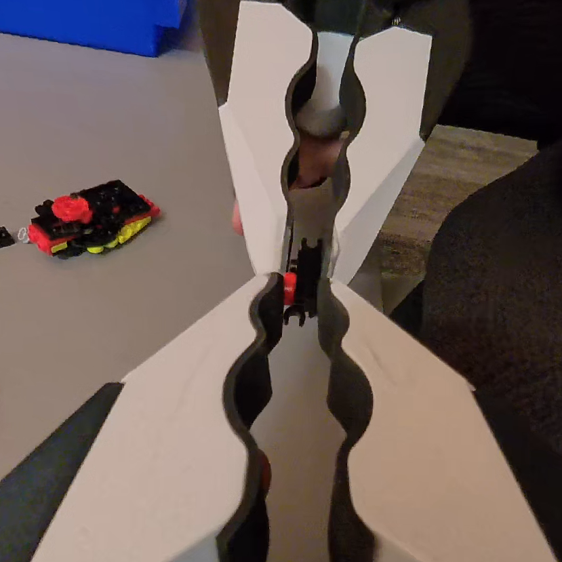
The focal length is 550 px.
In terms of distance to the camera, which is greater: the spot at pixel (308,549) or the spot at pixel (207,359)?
The spot at pixel (308,549).
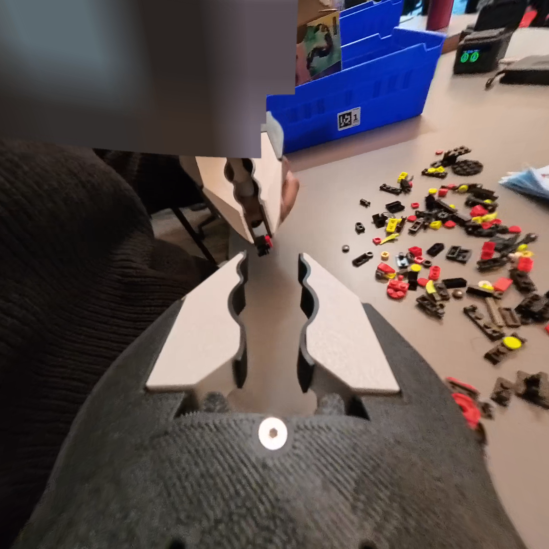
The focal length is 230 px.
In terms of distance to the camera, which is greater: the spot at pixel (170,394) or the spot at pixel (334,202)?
The spot at pixel (334,202).
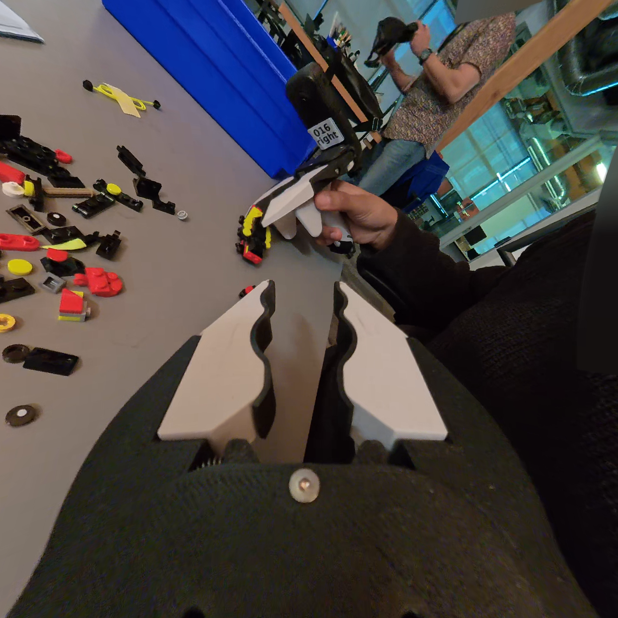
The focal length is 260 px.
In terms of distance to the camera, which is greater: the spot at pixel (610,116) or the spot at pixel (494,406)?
The spot at pixel (610,116).
